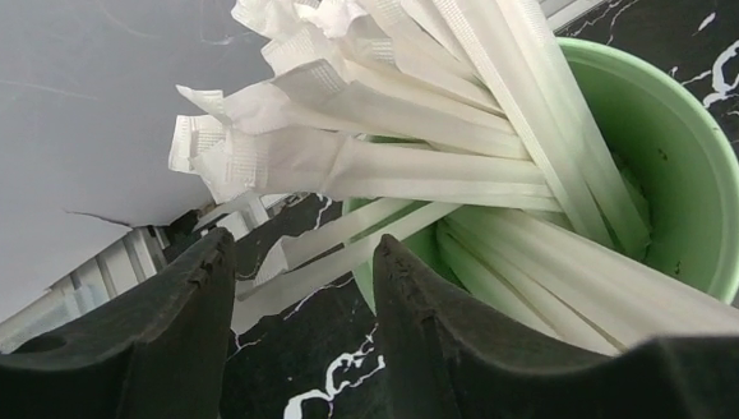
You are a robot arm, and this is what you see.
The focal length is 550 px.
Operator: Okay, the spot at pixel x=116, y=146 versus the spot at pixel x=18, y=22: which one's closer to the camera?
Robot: spot at pixel x=18, y=22
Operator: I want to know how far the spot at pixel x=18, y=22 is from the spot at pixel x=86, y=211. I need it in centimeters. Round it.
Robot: 18
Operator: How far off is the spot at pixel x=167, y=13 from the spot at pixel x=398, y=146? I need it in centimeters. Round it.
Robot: 11
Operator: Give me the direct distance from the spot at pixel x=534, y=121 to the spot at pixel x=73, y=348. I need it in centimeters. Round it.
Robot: 14
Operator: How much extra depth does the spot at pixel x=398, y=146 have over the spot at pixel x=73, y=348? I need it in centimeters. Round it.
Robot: 8
